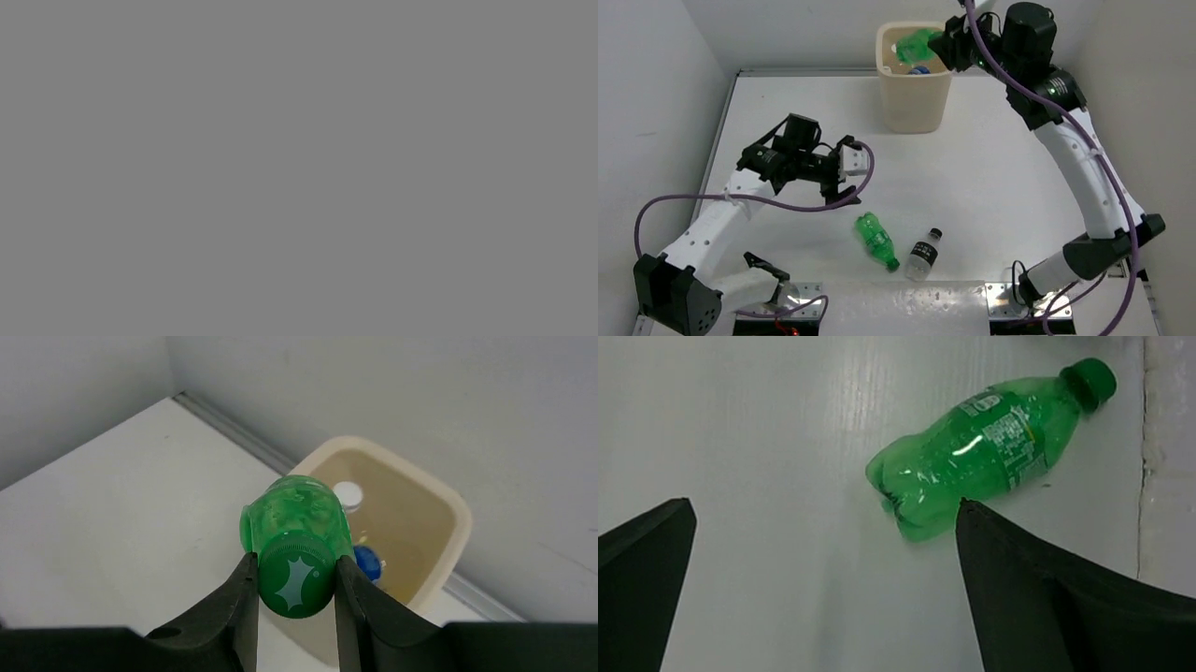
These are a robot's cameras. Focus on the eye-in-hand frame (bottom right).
The green bottle near (992, 451) is approximately 5.9 centimetres in width.
The real-world length of the green bottle near (992, 451) comes to approximately 16.0 centimetres.
